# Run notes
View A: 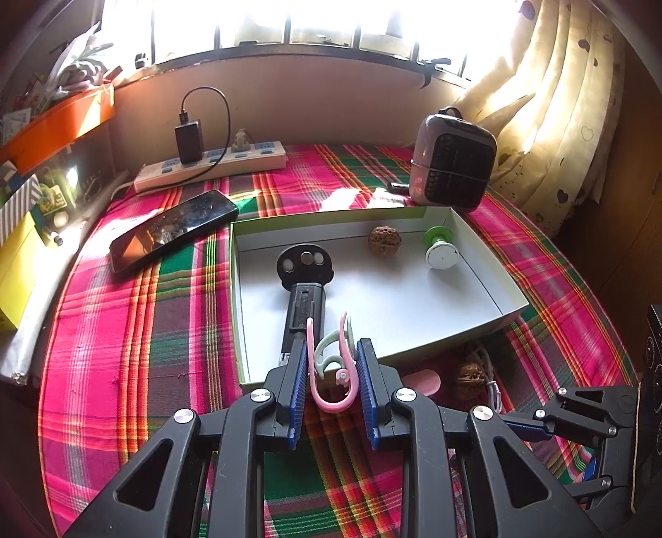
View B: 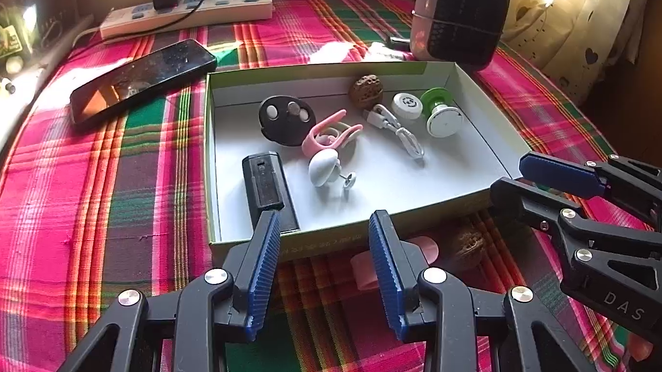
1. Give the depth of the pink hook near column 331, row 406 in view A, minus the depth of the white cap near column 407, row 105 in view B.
-144 mm.
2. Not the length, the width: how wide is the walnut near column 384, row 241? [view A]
32 mm.
